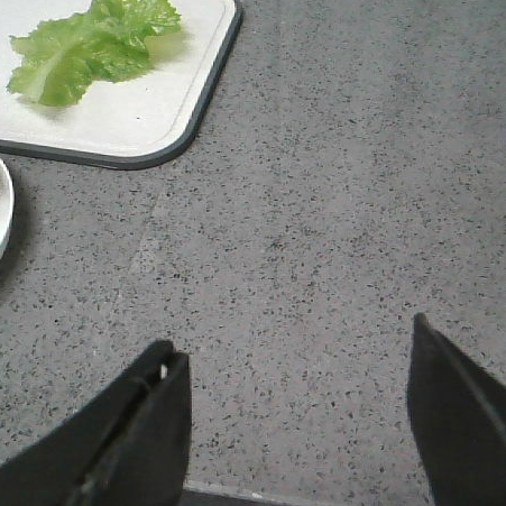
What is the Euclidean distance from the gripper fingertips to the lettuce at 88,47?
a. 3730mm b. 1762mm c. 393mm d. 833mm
c
